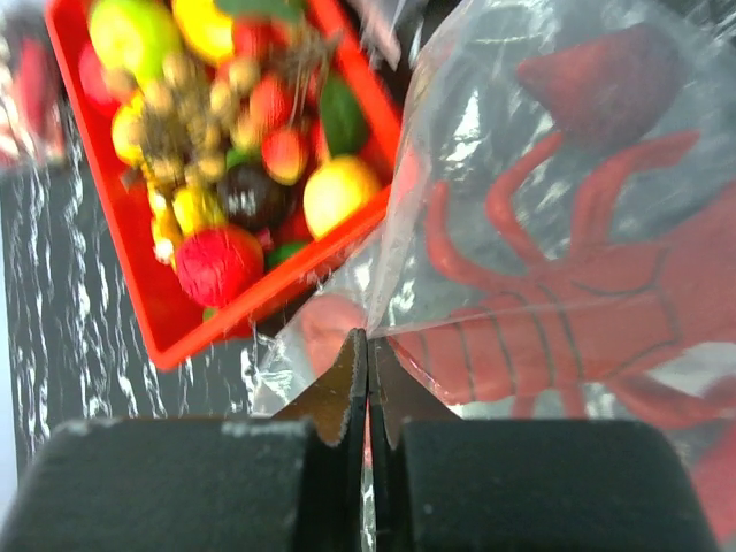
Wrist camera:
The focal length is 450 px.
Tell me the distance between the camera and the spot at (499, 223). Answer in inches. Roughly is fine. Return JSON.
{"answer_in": 11}
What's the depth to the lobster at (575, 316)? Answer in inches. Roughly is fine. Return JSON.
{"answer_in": 10}
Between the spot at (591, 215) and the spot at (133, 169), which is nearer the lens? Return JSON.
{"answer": "spot at (591, 215)"}
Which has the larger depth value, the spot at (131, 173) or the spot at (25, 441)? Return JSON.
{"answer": "spot at (25, 441)"}
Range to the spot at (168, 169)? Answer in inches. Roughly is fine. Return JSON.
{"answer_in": 15}
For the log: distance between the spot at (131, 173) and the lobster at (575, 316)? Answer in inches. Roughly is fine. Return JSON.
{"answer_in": 16}
